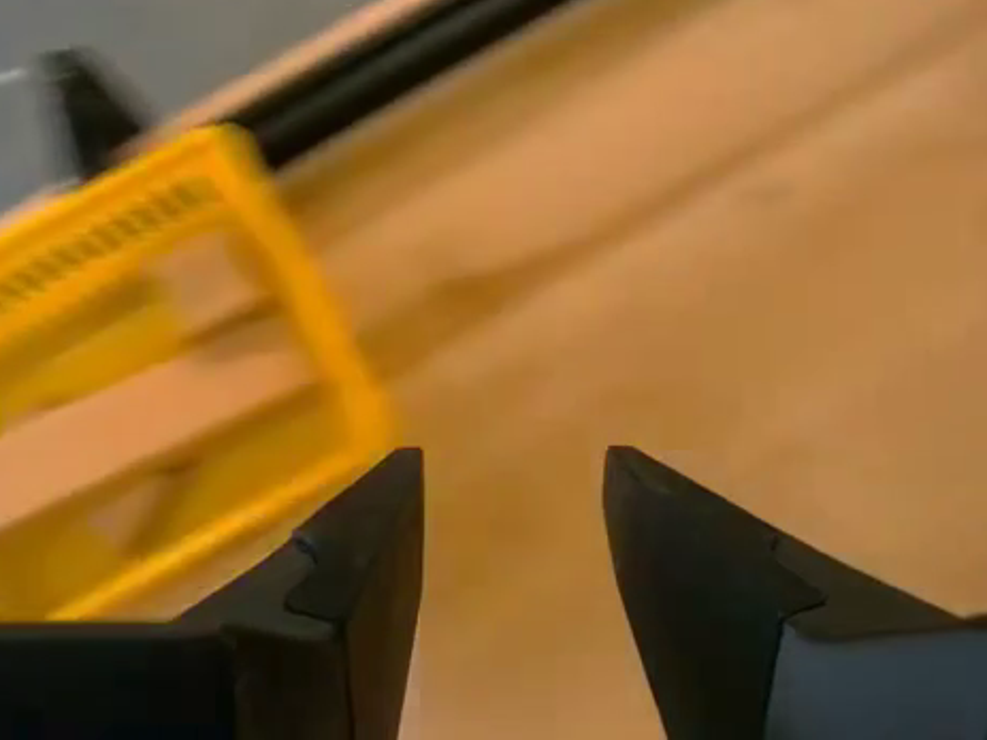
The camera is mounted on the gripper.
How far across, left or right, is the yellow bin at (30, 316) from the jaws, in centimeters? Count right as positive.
-15.3
